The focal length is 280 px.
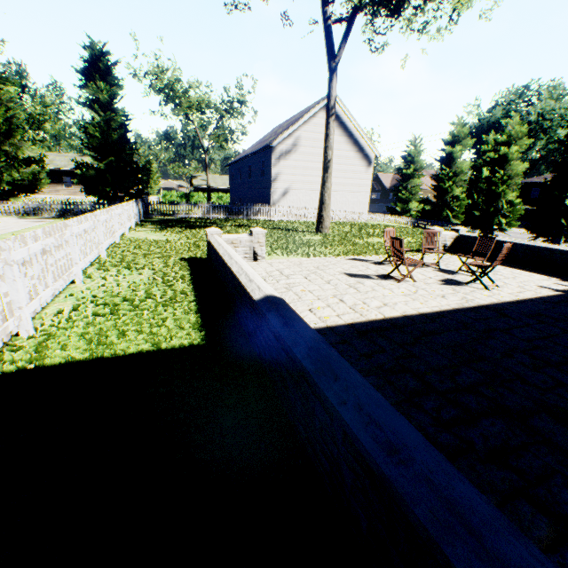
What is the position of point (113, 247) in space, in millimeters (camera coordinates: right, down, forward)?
(-6204, -1337, 10312)

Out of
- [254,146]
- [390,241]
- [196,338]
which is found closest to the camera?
[196,338]

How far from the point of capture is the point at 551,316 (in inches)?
215

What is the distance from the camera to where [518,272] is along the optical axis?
890cm

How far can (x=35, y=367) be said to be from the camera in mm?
3285

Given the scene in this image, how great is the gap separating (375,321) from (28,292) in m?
5.52

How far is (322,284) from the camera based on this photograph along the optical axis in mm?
6902

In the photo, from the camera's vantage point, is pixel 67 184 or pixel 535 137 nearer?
pixel 67 184

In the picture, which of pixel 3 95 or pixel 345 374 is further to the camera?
pixel 3 95

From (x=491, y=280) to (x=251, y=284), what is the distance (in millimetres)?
6648

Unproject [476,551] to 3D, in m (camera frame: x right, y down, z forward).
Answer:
(0.71, 0.98, 1.04)

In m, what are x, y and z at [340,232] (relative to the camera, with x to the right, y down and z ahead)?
(3.43, -3.16, 17.28)

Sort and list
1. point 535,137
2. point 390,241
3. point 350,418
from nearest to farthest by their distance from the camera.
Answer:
point 350,418, point 390,241, point 535,137

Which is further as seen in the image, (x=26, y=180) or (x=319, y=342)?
(x=26, y=180)

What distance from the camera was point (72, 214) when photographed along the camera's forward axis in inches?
800

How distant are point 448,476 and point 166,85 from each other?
4422 cm

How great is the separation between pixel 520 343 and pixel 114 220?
12.5m

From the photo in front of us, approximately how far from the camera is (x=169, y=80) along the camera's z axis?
36000 millimetres

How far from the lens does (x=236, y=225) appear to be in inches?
727

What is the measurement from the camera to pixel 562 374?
11.8 ft

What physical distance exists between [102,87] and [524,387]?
28.8 metres

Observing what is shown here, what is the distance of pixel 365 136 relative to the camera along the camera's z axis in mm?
25516

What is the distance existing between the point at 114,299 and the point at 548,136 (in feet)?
284
